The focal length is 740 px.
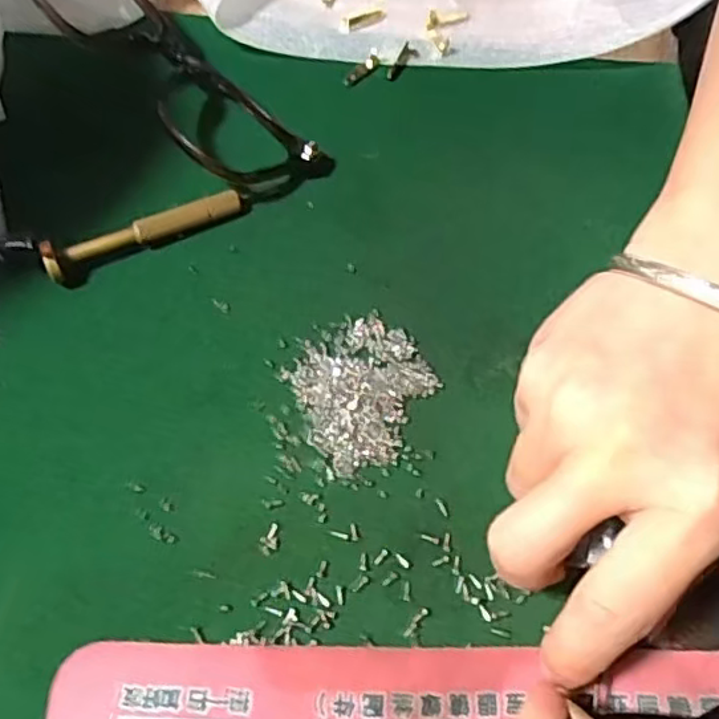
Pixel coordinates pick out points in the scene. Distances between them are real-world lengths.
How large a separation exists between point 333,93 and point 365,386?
0.133m

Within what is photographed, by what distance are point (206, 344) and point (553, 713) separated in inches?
6.22

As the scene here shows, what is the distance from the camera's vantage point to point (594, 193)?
0.294 meters

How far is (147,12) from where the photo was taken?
305 mm

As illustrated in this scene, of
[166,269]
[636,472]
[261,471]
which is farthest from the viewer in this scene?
[166,269]

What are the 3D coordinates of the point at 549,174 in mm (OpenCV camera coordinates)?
(77, -75, 297)

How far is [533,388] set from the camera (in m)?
0.213

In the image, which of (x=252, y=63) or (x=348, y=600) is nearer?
(x=348, y=600)

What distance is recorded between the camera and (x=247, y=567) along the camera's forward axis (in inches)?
9.31

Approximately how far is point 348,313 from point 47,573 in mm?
131

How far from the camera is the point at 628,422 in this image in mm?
188

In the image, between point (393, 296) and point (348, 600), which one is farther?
point (393, 296)

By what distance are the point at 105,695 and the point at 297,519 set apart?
0.075m

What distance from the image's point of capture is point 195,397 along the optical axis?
0.256 m

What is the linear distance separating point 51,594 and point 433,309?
159 mm

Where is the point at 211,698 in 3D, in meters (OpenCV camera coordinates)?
(-0.042, 0.097, 0.215)

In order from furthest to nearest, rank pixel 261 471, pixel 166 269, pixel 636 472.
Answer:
pixel 166 269, pixel 261 471, pixel 636 472

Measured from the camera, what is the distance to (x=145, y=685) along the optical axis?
0.217m

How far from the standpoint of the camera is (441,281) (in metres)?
0.278

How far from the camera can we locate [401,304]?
0.899 feet

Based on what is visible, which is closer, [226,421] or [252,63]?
[226,421]

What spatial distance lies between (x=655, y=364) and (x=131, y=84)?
225 mm

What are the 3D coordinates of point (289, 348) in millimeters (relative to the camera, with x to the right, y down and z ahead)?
(-25, -4, 265)
